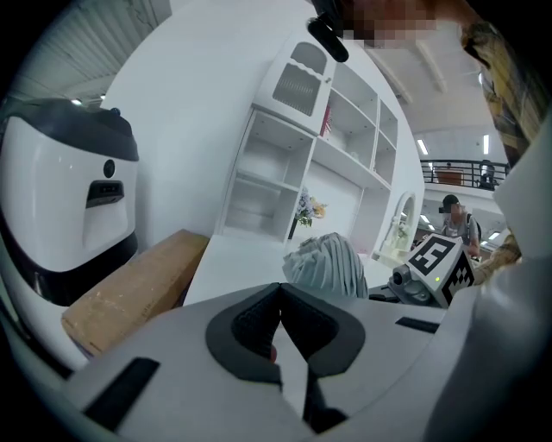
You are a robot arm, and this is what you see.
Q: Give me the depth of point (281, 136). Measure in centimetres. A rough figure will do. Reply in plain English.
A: That's 55cm.
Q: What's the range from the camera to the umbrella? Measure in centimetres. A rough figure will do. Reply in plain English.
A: Roughly 10cm from the viewpoint.
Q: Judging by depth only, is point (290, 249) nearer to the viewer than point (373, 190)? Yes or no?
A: Yes
